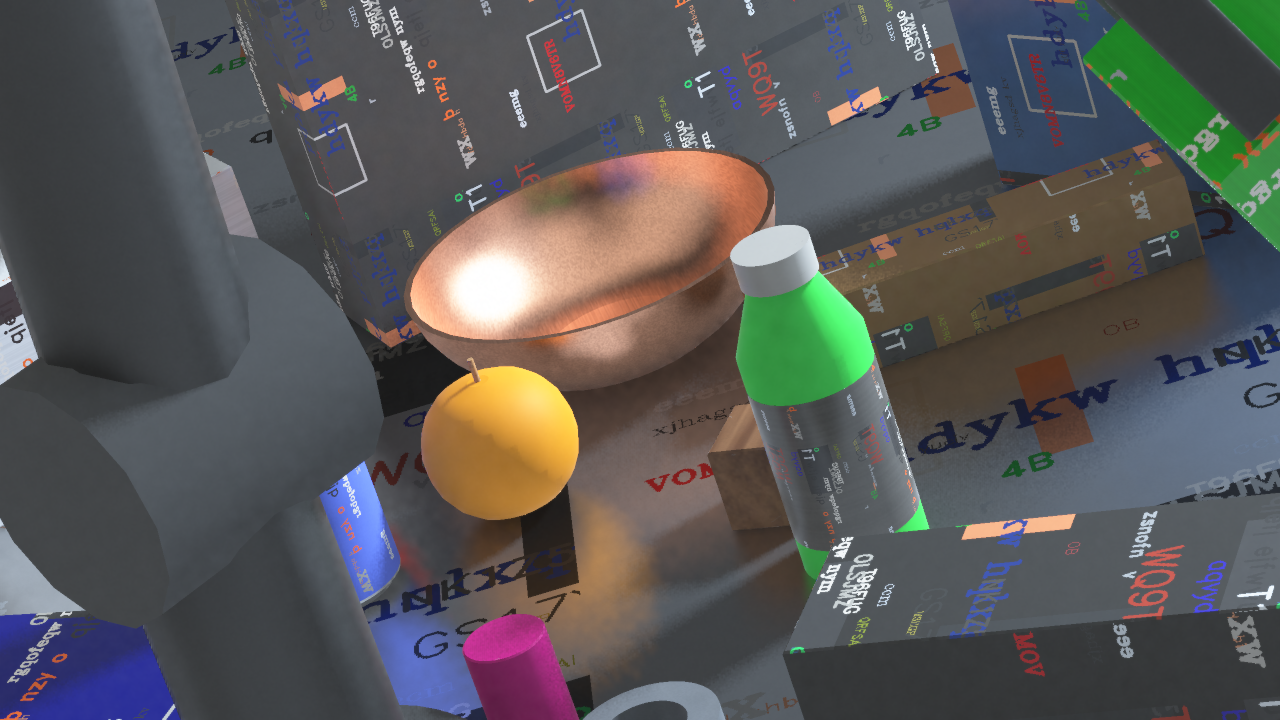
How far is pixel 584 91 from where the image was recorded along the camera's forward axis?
6.448 ft

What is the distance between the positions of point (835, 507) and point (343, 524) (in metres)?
0.210

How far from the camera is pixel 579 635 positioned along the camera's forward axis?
66.55 inches

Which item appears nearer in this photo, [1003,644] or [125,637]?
[1003,644]

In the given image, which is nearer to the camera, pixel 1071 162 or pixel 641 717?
pixel 641 717

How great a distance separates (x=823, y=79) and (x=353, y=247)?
9.25 inches

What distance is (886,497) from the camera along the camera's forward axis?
1651 millimetres

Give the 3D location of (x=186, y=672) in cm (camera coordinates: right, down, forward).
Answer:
(-15.3, 10.6, 151.3)

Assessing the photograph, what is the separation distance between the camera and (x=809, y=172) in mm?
1992

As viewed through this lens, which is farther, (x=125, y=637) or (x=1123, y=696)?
(x=125, y=637)

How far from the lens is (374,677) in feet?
5.038

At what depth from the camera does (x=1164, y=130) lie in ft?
3.457

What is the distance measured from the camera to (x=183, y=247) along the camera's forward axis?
4.723 feet

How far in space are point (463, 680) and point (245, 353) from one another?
25.6cm

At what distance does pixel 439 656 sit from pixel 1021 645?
1.051 feet

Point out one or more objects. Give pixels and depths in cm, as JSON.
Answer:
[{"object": "bowl", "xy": [594, 267], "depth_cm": 194.2}, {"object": "box", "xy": [1018, 253], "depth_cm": 179.5}]

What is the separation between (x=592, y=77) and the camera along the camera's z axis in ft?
6.447

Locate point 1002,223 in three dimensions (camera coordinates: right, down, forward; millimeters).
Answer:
(146, -55, 1802)
